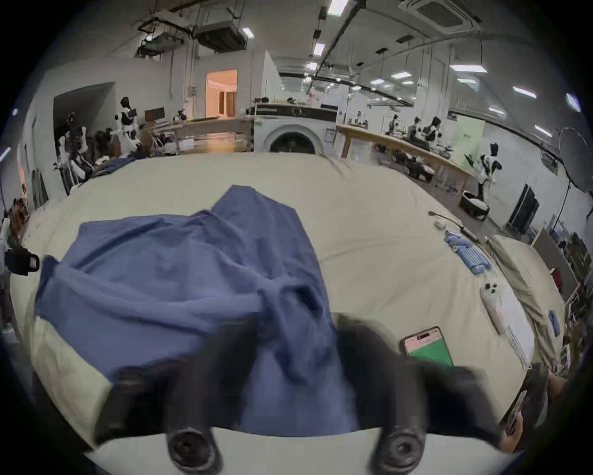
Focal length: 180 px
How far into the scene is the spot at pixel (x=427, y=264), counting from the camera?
0.3 m from the camera.
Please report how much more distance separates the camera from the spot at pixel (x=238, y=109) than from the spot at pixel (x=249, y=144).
3.2 m, approximately.
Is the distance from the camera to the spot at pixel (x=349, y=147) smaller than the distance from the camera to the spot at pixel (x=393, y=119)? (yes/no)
yes
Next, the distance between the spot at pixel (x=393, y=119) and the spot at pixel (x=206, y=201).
About 6.8 m apart.
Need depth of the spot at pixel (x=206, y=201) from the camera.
Approximately 0.4 m.
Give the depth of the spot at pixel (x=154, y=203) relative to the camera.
Somewhere near 0.4 m.
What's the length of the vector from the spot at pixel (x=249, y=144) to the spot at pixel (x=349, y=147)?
Approximately 0.9 m.
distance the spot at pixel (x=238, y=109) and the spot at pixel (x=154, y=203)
6.2 m or so.
